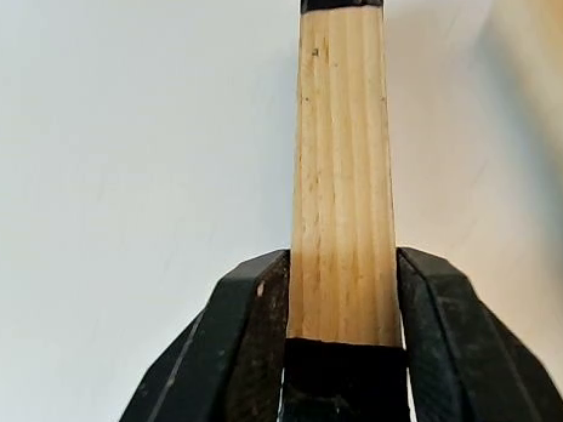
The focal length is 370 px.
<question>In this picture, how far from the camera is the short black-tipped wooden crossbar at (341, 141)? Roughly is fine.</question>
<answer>The depth is 107 millimetres.</answer>
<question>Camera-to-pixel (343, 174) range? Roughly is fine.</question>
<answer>About 103 millimetres from the camera.</answer>
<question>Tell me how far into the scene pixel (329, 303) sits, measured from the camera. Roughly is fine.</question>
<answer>Depth: 90 millimetres.</answer>
